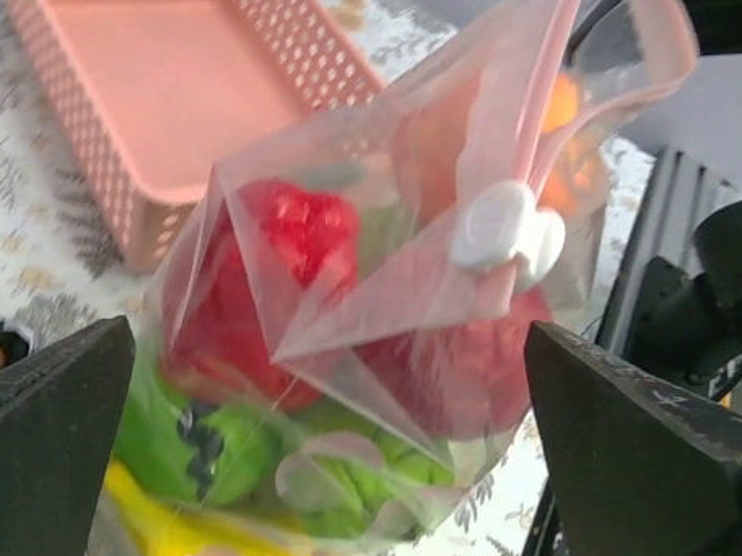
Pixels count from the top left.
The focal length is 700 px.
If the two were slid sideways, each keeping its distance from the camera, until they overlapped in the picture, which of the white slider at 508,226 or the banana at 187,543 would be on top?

the white slider

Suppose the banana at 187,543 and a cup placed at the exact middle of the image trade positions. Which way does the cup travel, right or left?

left

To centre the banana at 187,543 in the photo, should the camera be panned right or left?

left

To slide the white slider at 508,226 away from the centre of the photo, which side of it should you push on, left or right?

left

